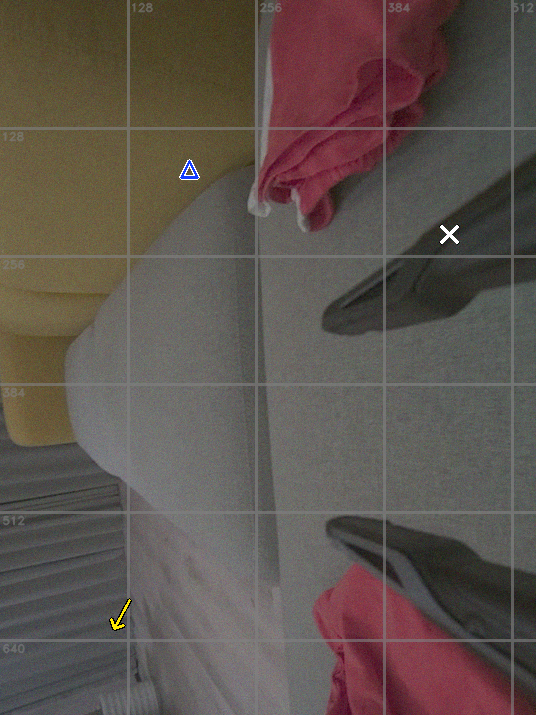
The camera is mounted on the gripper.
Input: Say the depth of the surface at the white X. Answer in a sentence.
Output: The image puts the surface at the white X at a depth of 0.07 metres.
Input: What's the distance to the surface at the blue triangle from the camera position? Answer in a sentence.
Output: The camera is separated from the surface at the blue triangle by 0.67 metres.
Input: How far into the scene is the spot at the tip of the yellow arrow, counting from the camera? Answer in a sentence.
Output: The camera depth at the spot at the tip of the yellow arrow is 3.40 metres.
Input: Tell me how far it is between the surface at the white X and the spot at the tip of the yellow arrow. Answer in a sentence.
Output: The spot at the tip of the yellow arrow lies at a distance from the surface at the white X of about 4.16 metres.
